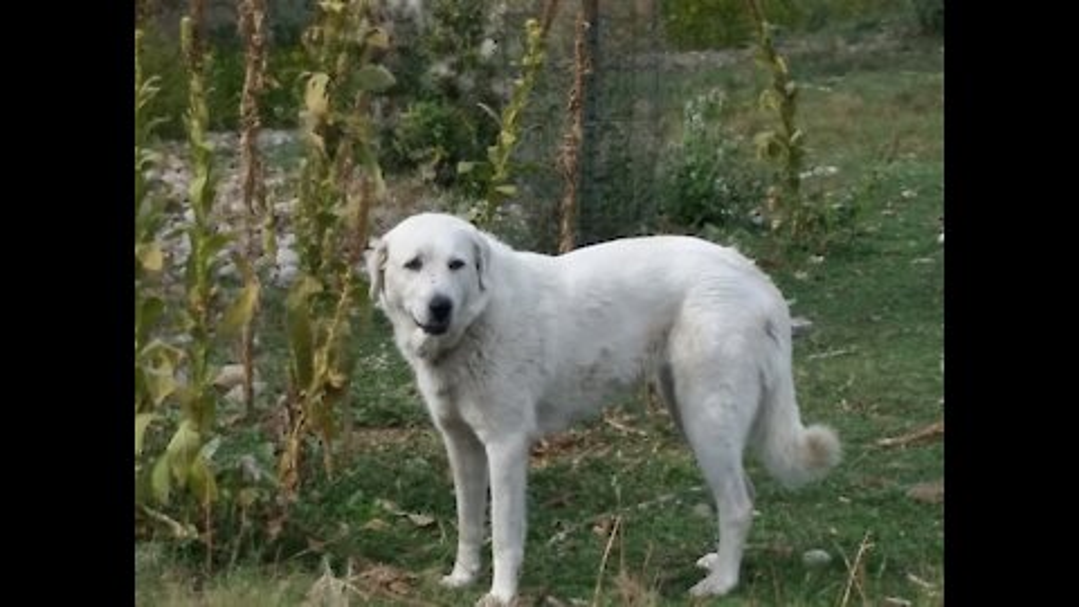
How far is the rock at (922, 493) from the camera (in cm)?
638.3
